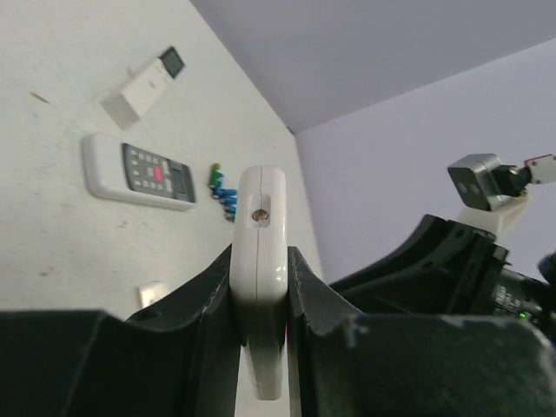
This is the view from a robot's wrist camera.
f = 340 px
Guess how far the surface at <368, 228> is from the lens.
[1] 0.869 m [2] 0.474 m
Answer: 1
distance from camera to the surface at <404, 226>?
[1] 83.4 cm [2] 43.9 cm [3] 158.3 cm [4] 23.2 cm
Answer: 1
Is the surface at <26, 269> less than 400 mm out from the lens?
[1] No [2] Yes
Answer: 2
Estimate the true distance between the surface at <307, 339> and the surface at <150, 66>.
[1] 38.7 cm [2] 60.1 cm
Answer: 1
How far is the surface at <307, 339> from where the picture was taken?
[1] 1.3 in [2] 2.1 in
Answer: 1
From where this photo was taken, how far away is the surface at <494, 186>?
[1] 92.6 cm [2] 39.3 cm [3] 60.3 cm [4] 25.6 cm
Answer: 4
